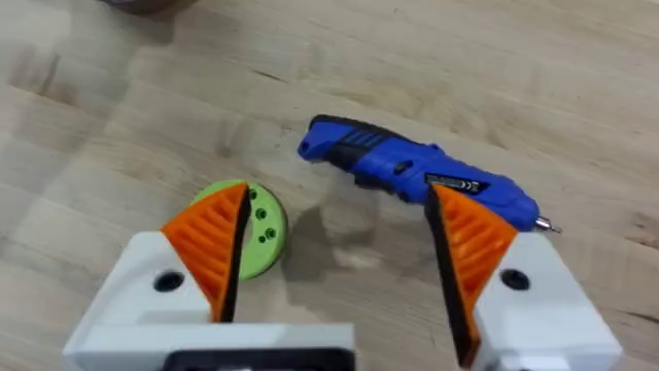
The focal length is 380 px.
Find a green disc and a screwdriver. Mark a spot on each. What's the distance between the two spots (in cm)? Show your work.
Green disc: at (258, 227), depth ≈ 31.7 cm
Screwdriver: at (417, 170), depth ≈ 29.0 cm
Gap in the image plane ≈ 13.6 cm
Depth gap = 31.7 - 29.0 = 2.7 cm
Total distance = √(gap in the image plane² + depth gap²) = √(13.6² + 2.7²) = 13.9 cm
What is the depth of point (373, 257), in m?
0.325
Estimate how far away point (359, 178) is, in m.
0.314
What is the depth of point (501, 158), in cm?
33.5
